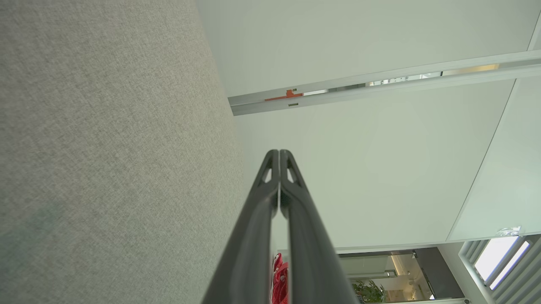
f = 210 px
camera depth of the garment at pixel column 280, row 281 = 57 centimetres
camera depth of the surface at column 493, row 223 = 104 centimetres
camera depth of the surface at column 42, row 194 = 12 centimetres
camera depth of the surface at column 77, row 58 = 14 centimetres
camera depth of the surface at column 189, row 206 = 24 centimetres
